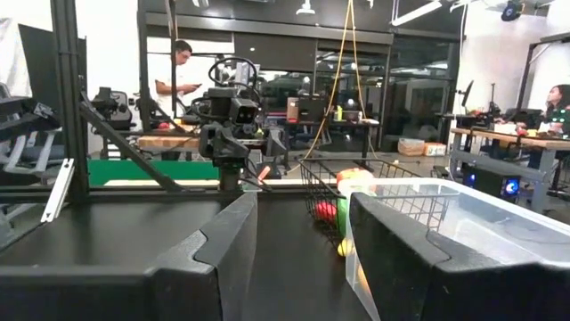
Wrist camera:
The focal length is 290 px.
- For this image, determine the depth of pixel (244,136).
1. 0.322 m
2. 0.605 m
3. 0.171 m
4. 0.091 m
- 2. 0.605 m
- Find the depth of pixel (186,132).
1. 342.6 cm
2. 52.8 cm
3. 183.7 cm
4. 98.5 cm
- 3. 183.7 cm
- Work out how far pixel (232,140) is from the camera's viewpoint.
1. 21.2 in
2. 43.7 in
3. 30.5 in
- 1. 21.2 in
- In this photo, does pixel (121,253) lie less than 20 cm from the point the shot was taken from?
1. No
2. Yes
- 1. No
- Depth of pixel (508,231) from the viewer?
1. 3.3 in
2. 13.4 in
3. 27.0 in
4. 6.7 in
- 2. 13.4 in
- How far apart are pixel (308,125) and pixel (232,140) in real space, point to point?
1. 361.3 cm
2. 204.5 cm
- 1. 361.3 cm
